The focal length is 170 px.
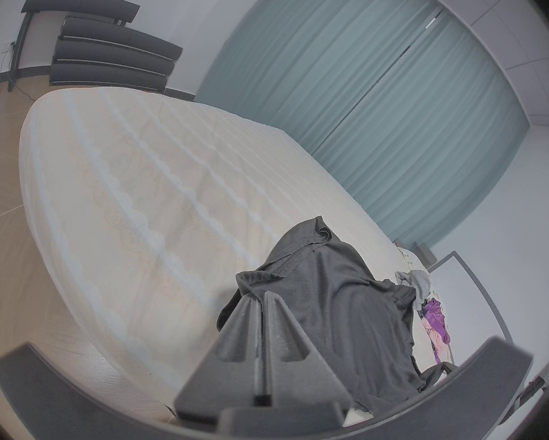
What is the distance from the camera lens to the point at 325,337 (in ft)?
0.61

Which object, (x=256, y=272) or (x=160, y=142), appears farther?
(x=160, y=142)

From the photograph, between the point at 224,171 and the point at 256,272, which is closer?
the point at 256,272

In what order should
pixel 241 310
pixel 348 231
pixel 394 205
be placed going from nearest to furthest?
1. pixel 241 310
2. pixel 348 231
3. pixel 394 205

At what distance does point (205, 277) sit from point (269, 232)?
132 millimetres

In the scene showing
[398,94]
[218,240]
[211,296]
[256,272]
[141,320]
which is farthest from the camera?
[398,94]

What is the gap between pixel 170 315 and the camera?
0.375ft

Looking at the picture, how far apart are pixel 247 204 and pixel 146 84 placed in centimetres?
196.2

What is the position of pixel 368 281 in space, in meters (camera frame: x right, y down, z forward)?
(0.236, 0.156, 0.384)

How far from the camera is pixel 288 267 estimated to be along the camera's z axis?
22.5 cm

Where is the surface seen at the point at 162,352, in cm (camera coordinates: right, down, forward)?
(-8.3, 10.4, 9.3)

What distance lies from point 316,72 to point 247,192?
5.567 ft

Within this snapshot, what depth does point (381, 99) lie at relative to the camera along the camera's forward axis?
1162 millimetres

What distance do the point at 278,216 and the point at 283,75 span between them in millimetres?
1746

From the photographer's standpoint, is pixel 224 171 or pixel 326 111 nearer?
pixel 224 171

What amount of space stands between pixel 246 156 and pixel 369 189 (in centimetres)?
151.7

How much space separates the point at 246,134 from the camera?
21.34 inches

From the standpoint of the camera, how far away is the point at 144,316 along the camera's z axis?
10.0 cm

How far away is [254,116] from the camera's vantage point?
160.1 cm

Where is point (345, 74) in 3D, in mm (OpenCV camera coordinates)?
(677, -1318, 1169)

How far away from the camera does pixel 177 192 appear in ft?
0.63

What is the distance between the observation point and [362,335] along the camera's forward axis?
0.794 feet

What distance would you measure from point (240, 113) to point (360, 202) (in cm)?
159.6
